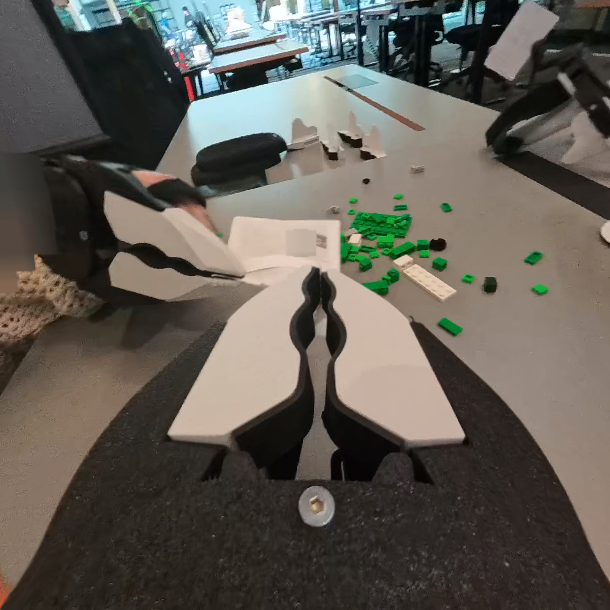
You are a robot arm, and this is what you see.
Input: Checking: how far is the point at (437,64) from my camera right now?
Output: 374.4 centimetres
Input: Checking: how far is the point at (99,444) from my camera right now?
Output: 6.5 centimetres
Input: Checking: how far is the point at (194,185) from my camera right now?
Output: 59.8 centimetres
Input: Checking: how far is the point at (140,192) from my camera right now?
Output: 17.5 centimetres
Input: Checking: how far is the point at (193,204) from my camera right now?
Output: 21.6 centimetres
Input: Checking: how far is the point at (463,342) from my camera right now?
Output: 21.6 centimetres
